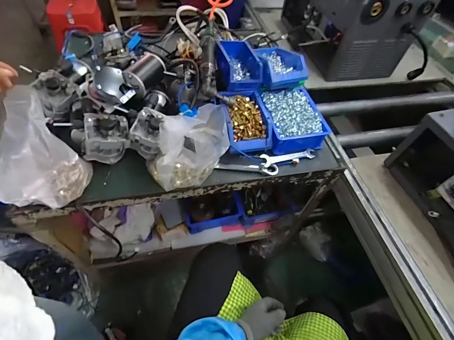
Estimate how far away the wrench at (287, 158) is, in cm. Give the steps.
Edge pixels: (259, 157), (313, 151)
Real span across the line of sight ≈ 14.5 cm
Span in the image = √((313 − 259)² + (157 − 151)²) = 54 px
Focal length ≈ 250 px
Depth = focal length × real span / span in the image = 250 × 14.5 / 54 = 67.1 cm
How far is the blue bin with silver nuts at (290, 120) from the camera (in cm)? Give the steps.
Edge pixels: (289, 89), (303, 150)
Real span across the line of sight ≈ 17.9 cm
Span in the image = √((303 − 289)² + (150 − 89)²) = 63 px
Depth = focal length × real span / span in the image = 250 × 17.9 / 63 = 71.0 cm
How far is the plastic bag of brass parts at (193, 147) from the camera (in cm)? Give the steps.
Edge pixels: (199, 107), (199, 186)
Real span across the line of sight ≈ 17.4 cm
Span in the image = 186 − 107 = 79 px
Depth = focal length × real span / span in the image = 250 × 17.4 / 79 = 55.1 cm
